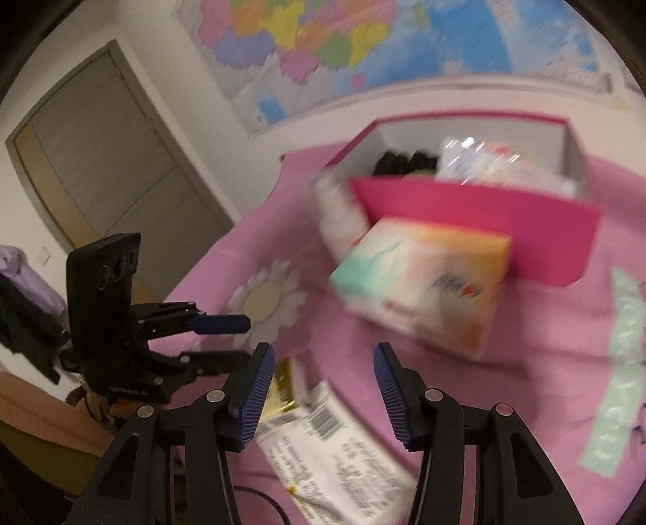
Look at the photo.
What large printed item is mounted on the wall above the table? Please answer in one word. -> Map
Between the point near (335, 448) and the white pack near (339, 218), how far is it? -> Around 18.6 cm.
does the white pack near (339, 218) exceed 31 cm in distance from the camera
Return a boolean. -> False
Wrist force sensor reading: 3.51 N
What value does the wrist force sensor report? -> 3.51 N
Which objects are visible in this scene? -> The scene contains a pink box with items inside, a pastel packet, a white bottle, a white packet with printed text and a barcode, a small gold-coloured item, a pink table covering, a wall map, a door and a black gripper device.
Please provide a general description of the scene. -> The scene shows an indoor room in which a table with a pink covering holds an open box and several packaged items. Black gripper jaws extend into the foreground, and another black device is visible at the left. A colourful map hangs on the white wall, and a grey door stands in the background.
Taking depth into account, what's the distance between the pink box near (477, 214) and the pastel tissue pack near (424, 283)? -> Around 6.9 cm.
